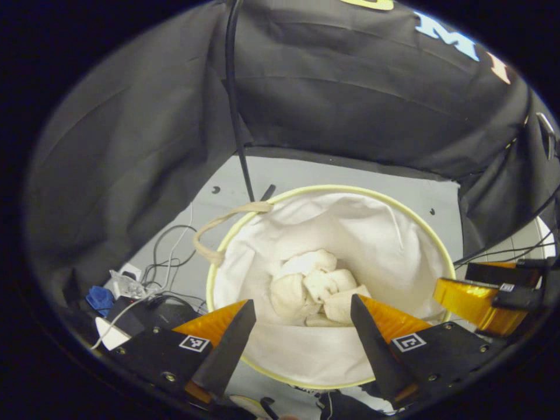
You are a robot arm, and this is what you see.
1. how far the surface at (x=236, y=292) from the surface at (x=249, y=95)
I need it in cm. Leave out the unit.
85.6
2. Which is closer to the camera if you compare the surface at (x=236, y=292) and the surface at (x=249, y=95)?
surface at (x=236, y=292)
3. depth check: the surface at (x=249, y=227) vs the surface at (x=327, y=130), which is farther
surface at (x=327, y=130)
4. For this image, is the surface at (x=387, y=151) less than 40 cm away from the camera? Answer yes or no.
No
5. How big is the depth gap between the surface at (x=239, y=180) and the surface at (x=162, y=216)? I need it in cm. Leave out the unit.
20.7
